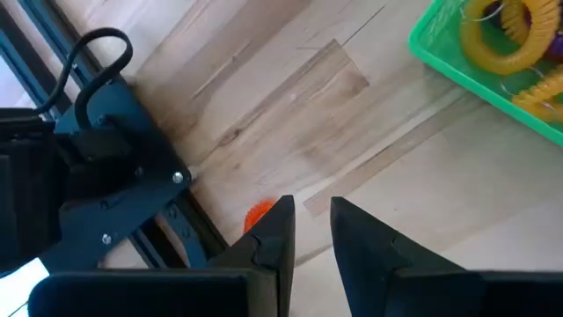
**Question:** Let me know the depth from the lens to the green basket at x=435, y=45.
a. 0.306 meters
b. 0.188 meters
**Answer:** b

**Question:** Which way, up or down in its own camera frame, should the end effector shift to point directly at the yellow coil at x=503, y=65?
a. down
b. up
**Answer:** b

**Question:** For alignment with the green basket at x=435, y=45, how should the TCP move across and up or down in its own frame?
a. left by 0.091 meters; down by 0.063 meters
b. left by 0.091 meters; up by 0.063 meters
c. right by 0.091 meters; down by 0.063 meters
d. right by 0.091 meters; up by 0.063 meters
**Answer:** d

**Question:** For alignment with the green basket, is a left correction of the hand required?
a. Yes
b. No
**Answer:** b

